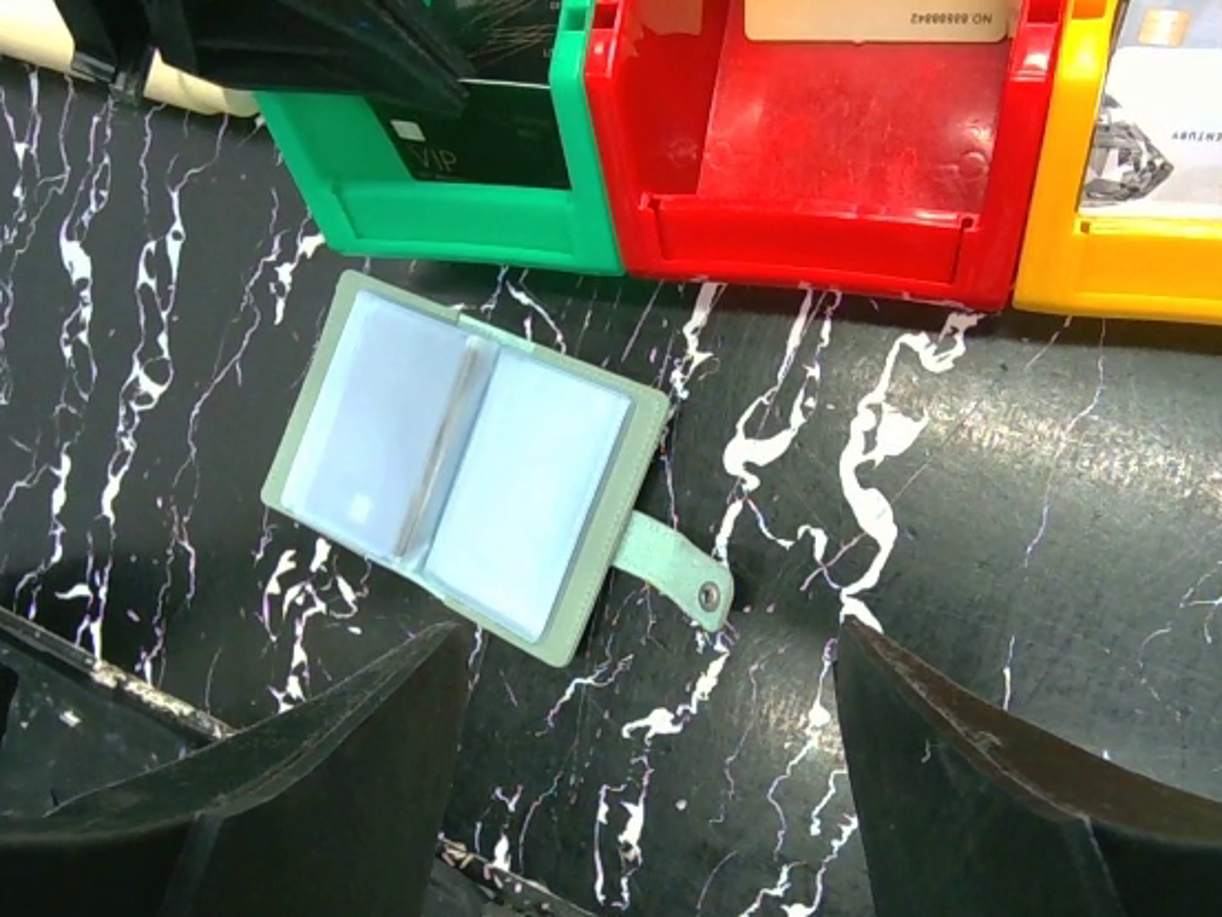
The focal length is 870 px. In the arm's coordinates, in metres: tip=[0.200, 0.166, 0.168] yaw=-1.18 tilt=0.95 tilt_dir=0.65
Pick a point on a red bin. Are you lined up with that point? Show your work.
Red bin: at (860, 169)
Where the gripper would land if lowered vertically: (808, 609)
Gap right in the picture ~ 0.020 m
Gap up in the picture ~ 0.148 m
Picture right, in the arm's axes = (cos(yaw), sin(yaw)) = (cos(-1.18), sin(-1.18)) = (0.381, -0.925)
Picture up, in the arm's axes = (-sin(yaw), cos(yaw)) = (0.925, 0.381)
Move = gap right * picture right + gap up * picture up = 0.020 * (0.381, -0.925) + 0.148 * (0.925, 0.381) = (0.145, 0.038) m
Target = tip + move = (0.200, 0.166) + (0.145, 0.038) = (0.345, 0.204) m
Distance to move = sqrt(0.145**2 + 0.038**2) = 0.150 m
Lined up (within 0.02 m)? 0.150 >= 0.02, so no
